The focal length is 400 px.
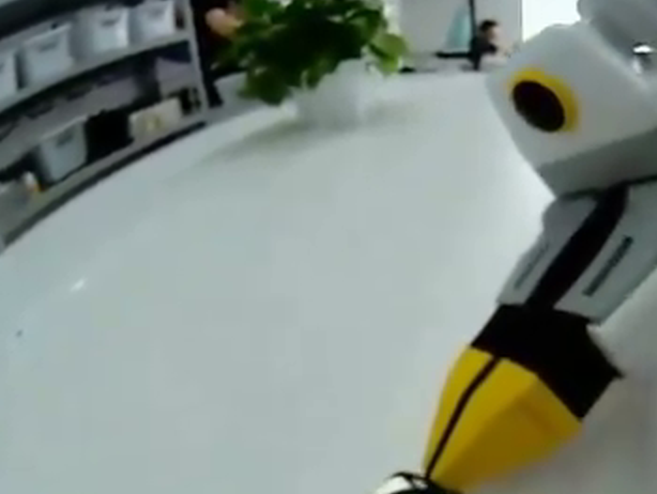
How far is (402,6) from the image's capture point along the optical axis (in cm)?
405.2

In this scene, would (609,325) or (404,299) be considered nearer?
(609,325)

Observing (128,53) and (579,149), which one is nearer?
(579,149)

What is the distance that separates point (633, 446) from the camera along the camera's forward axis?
0.116 metres

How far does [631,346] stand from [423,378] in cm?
11.2

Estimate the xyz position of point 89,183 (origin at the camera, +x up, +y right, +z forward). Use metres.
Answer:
(0.464, -1.458, 2.108)

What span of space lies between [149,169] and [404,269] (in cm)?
76.7

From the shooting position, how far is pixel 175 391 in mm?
208

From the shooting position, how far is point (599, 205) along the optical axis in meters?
0.123

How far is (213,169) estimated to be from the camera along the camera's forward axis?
64.8 cm

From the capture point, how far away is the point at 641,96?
3.35 inches

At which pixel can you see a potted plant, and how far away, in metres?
(306,47), 0.663 metres

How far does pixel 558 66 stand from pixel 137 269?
379 mm

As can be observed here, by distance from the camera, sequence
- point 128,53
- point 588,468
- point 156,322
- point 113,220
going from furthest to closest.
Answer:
point 128,53, point 113,220, point 156,322, point 588,468

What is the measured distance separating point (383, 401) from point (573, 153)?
134 millimetres

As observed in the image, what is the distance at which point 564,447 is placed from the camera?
0.419 ft

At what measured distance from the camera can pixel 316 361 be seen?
206 mm

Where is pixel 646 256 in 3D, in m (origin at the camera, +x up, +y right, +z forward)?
(0.002, 0.085, 0.084)
